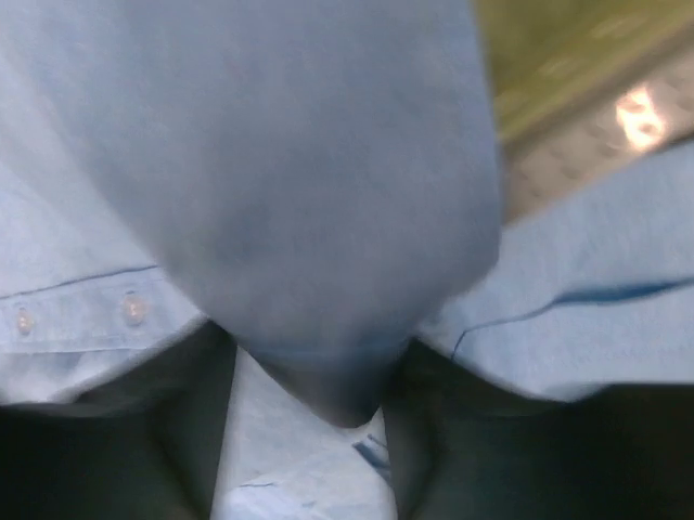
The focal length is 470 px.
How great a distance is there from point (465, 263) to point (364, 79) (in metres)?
0.070

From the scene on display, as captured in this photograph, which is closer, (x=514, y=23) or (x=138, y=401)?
(x=138, y=401)

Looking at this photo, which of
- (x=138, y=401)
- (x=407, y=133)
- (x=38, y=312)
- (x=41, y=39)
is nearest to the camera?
(x=138, y=401)

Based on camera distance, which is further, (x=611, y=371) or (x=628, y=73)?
(x=611, y=371)

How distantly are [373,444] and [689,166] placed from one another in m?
0.152

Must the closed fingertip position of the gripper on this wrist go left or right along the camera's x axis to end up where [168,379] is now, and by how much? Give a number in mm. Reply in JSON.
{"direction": "left", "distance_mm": 19}

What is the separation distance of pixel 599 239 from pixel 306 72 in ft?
0.361

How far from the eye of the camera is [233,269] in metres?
0.149

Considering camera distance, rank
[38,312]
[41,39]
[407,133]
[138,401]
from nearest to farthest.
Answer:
[138,401] < [407,133] < [41,39] < [38,312]

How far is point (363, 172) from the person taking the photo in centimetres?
14.2

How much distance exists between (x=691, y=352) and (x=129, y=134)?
216 millimetres

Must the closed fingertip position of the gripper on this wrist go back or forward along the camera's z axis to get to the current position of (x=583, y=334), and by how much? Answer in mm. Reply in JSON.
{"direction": "forward", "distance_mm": 29}

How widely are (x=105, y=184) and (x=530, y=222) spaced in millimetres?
162

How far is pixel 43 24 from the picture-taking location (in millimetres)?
163

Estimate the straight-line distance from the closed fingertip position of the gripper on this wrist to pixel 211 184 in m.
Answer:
0.052

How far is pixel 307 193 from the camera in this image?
143 mm

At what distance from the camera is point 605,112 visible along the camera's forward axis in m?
0.152

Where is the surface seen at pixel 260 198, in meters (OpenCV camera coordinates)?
(-0.027, -0.019, 0.145)

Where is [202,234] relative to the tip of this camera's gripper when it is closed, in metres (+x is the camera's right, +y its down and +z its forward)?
(-0.035, -0.026, 0.007)

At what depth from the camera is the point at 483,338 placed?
0.184 metres

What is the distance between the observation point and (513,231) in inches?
6.63

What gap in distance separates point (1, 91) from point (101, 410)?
0.185 metres

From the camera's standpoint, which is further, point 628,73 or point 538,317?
point 538,317

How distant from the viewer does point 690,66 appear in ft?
0.471

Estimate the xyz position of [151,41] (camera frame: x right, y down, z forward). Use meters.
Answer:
(-0.065, -0.073, 0.151)

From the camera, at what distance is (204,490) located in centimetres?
9.7

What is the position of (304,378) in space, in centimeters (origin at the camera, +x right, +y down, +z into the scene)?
(-1.3, 3.5, 13.9)
